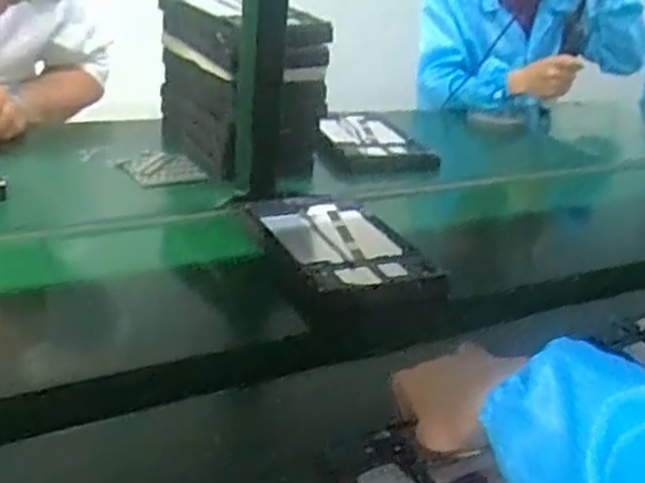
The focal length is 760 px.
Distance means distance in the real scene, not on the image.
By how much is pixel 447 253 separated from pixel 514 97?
1.161ft

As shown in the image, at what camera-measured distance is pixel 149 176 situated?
1056 mm

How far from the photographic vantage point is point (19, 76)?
1.32 m

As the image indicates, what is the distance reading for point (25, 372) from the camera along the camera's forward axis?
119.2 cm

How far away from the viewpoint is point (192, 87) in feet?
3.68

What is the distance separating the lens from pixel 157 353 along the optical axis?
4.351 feet

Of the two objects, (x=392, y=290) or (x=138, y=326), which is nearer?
(x=392, y=290)

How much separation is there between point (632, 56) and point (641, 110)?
30.25 inches

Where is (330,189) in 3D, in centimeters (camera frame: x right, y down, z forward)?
(1.3, -7.9, 115.2)

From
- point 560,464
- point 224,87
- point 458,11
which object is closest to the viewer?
point 560,464

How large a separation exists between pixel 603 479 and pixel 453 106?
130.1 centimetres

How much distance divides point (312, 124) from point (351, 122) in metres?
0.21

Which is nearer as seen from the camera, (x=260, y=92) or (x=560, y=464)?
(x=560, y=464)

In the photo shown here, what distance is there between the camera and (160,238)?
4.267 feet

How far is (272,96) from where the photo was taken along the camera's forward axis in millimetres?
950

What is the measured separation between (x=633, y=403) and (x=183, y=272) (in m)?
1.03

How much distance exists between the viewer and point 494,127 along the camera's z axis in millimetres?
1524

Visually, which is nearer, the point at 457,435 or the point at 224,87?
the point at 457,435

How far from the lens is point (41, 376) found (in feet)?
3.95

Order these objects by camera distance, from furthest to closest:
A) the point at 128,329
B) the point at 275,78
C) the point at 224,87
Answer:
the point at 128,329
the point at 224,87
the point at 275,78

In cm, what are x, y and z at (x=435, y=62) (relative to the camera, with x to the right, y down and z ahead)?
(23.8, -37.7, 161.0)

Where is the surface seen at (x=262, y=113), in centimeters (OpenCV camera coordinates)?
(-7.5, -16.0, 95.8)

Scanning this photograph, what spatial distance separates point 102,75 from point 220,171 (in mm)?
422
